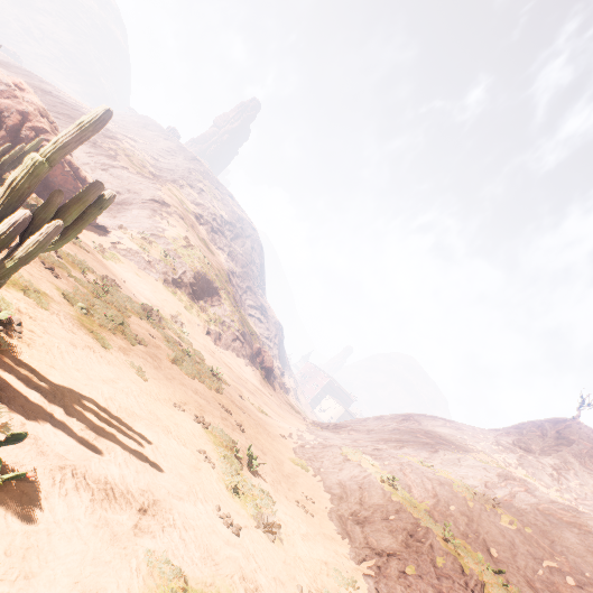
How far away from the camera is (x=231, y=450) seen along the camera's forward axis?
11.0 m

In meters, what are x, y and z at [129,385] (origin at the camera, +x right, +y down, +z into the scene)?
(-4.20, 2.24, 8.76)

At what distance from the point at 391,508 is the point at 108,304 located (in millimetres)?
13838

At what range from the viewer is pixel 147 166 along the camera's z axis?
206 feet

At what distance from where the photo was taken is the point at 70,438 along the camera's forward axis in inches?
202

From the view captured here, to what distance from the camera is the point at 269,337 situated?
67831 mm

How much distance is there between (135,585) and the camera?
3853 mm

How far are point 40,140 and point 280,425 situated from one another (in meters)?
19.8

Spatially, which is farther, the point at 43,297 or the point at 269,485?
the point at 269,485

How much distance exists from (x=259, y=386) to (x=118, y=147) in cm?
4640

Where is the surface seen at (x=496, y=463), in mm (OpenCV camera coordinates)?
(14861, 12561, 26867)

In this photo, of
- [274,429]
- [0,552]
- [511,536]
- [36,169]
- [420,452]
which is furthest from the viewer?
[420,452]

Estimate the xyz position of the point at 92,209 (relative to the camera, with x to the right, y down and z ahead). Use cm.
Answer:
(-348, -147, 604)

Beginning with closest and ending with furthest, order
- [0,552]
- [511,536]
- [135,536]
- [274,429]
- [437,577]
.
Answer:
[0,552] → [135,536] → [437,577] → [511,536] → [274,429]

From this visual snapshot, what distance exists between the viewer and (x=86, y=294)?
12.4m

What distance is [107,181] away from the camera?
45792 mm

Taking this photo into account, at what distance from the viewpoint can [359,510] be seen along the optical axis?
44.3 feet

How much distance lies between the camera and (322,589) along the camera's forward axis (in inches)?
306

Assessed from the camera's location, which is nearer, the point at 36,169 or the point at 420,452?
the point at 36,169

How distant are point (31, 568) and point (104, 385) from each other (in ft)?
16.1

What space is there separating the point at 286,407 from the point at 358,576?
35092 millimetres

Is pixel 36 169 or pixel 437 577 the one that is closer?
pixel 36 169

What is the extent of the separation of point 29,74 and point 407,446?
84532 millimetres
